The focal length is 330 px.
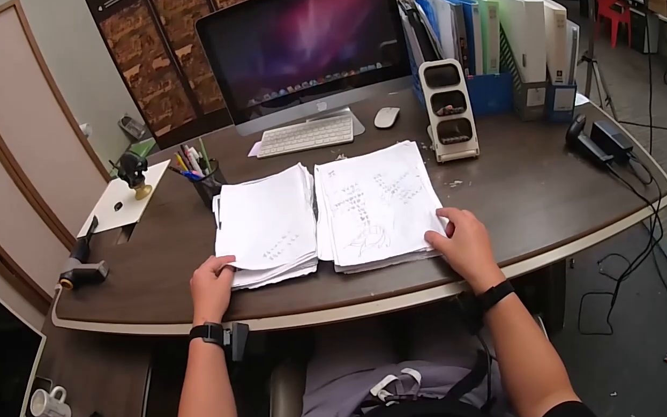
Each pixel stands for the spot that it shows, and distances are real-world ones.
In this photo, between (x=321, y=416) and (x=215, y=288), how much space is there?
312 mm

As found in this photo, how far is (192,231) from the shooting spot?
2.605 feet

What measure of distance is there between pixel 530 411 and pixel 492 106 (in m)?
0.766

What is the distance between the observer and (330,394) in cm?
57.5

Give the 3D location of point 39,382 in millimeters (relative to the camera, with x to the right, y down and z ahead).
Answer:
(-820, 510, 550)

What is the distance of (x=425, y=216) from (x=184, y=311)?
50.6 centimetres

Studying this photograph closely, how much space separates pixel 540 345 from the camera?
0.354 m

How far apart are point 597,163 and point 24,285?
186.2 cm

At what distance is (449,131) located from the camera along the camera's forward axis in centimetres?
77.6

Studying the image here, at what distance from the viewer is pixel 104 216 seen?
925mm

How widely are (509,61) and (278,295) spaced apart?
830 millimetres

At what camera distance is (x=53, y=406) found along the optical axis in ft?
1.520

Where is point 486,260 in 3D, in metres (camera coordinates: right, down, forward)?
(0.237, 0.082, 0.471)

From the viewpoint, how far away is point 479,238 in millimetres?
487

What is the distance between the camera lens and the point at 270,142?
3.157 feet

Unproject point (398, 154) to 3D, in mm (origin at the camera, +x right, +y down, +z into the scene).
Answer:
(153, -126, 757)

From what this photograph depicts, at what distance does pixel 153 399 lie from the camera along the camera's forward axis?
57.2 centimetres

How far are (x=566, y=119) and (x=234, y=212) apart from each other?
2.989ft

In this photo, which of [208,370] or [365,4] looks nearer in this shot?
[208,370]
